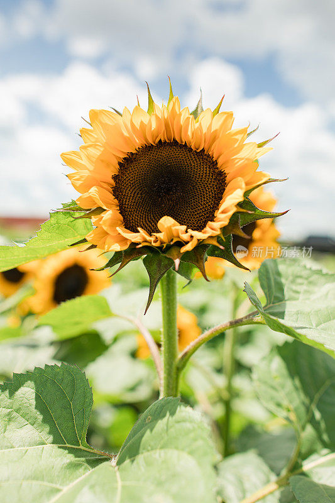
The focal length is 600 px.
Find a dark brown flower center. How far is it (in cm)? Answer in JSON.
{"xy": [168, 187], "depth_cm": 44.1}
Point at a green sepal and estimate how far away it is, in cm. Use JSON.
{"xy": [156, 271], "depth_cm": 39.3}
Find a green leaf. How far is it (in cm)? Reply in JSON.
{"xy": [76, 315], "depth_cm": 57.6}
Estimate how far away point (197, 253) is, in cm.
39.4
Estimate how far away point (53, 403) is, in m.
0.40
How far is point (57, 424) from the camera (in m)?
0.39
